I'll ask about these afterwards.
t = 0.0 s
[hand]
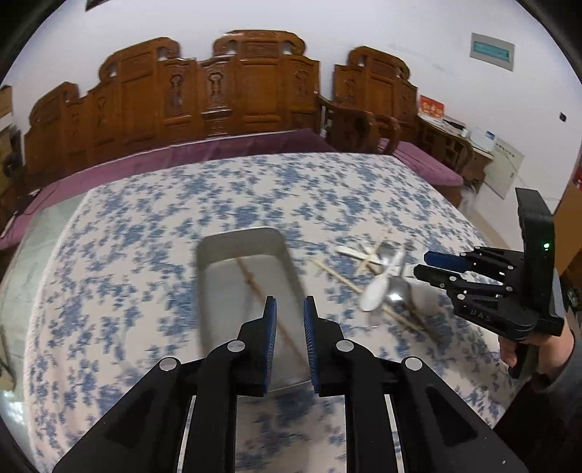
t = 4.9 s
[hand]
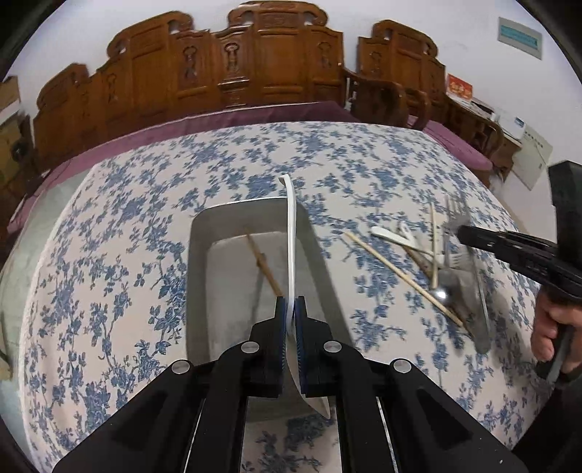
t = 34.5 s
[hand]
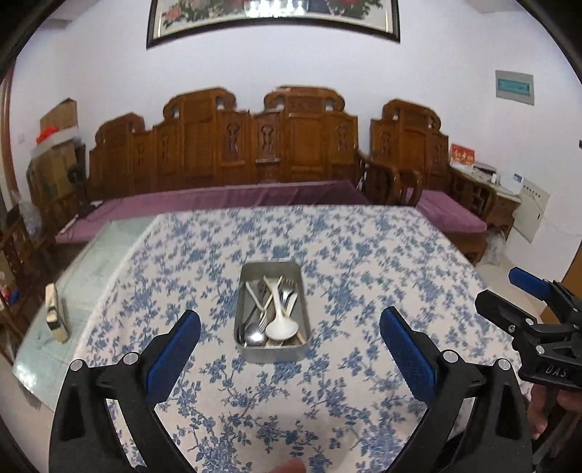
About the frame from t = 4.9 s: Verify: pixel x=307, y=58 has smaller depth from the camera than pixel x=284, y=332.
no
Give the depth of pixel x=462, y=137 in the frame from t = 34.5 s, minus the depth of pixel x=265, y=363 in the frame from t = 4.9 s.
1213 millimetres
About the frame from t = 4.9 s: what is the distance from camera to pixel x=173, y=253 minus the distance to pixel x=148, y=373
91 millimetres
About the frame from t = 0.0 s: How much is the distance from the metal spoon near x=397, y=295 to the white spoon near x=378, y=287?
43 millimetres
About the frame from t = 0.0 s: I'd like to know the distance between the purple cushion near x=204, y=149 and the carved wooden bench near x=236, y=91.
409 millimetres
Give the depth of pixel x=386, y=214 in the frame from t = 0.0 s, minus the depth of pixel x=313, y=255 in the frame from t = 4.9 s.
219 millimetres
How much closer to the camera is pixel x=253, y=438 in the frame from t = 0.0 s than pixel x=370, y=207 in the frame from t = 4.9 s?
157 millimetres
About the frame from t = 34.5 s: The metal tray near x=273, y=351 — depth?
314 millimetres
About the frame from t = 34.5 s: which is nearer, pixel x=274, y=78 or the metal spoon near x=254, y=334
the metal spoon near x=254, y=334
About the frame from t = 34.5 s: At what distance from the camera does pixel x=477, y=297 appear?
118 millimetres
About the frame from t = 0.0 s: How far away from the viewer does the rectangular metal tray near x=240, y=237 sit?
309 millimetres
